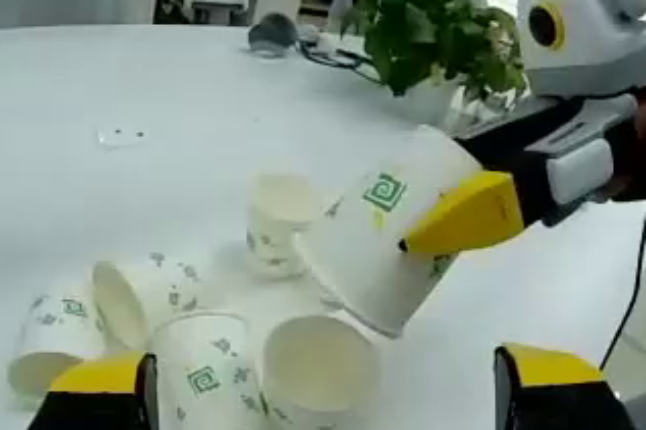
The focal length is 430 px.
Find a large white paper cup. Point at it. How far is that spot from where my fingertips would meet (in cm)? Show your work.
Where the fingertips would meet: pixel (314, 320), depth ≈ 12.4 cm
Large white paper cup: pixel (349, 251), depth ≈ 17.9 cm
Forward = object depth - fingertip depth = 17.9 - 12.4 = 5.5 cm
Right of the fingertips ≈ 1.4 cm
Down from the fingertips ≈ -0.9 cm
Distance = √(forward² + right² + down²) = √(5.5² + 1.4² + (-0.9)²) = 5.7 cm
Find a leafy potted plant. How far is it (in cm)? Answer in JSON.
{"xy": [437, 43], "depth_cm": 78.2}
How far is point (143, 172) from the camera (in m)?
0.49
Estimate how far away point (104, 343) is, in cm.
24.7
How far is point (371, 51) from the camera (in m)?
0.90
